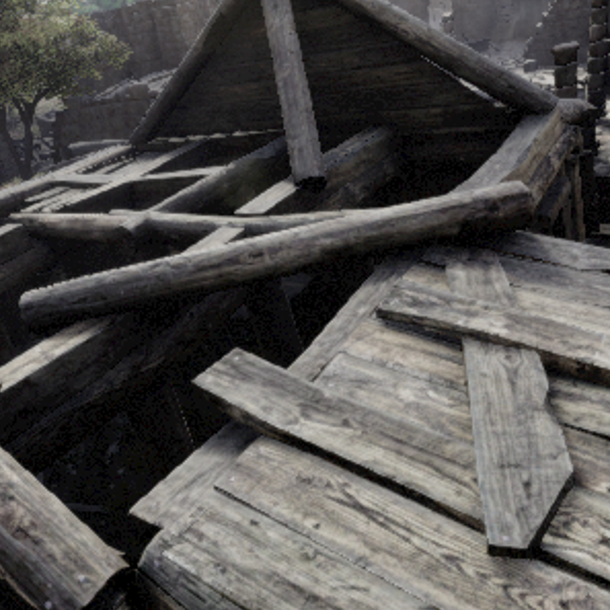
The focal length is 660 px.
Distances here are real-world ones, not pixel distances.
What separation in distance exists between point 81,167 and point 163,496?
10684 millimetres

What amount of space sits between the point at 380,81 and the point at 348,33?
0.95 metres

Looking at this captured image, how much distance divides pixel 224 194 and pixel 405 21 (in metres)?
3.84

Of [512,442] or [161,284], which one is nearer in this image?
[512,442]

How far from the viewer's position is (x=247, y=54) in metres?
11.9

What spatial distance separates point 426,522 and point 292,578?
0.75 metres

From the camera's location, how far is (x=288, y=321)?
28.1ft

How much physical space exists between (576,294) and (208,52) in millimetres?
9054

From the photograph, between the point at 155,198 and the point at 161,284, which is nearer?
the point at 161,284

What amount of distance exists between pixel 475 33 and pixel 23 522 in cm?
4416

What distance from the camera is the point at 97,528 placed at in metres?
9.72

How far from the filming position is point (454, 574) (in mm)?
3258

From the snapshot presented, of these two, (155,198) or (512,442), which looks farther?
(155,198)

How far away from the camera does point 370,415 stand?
4.10 metres

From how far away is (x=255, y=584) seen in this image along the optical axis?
10.5 ft

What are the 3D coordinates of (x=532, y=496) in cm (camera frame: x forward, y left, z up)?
(356, -116, -98)

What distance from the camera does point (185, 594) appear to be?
3218 millimetres

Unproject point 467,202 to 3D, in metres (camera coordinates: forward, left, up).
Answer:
(6.03, -1.44, 0.94)

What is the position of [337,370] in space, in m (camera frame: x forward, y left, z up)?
(4.62, -0.21, -0.45)

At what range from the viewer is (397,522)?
11.5 feet

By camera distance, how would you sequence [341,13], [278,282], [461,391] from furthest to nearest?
[341,13], [278,282], [461,391]

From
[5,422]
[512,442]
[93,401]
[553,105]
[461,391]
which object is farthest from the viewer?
[553,105]

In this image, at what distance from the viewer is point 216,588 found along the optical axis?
3192 millimetres
